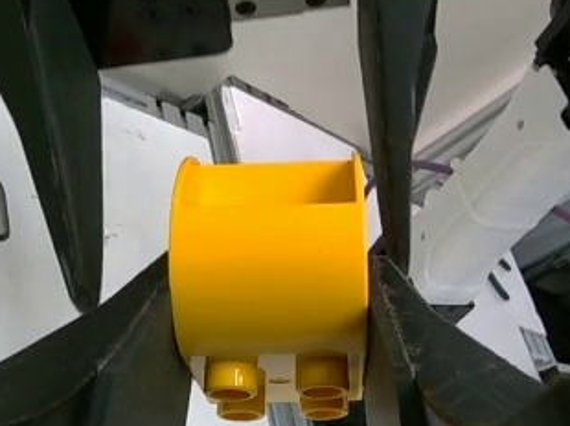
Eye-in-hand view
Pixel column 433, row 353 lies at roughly 3.6 inches from the camera.
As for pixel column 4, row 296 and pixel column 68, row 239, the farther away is pixel column 4, row 296.
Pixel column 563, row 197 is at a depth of 17.6 inches.
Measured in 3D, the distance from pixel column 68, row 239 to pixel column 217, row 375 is 2.2 inches.
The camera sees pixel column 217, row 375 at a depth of 4.9 inches.
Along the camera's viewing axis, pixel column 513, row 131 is 16.9 inches out.
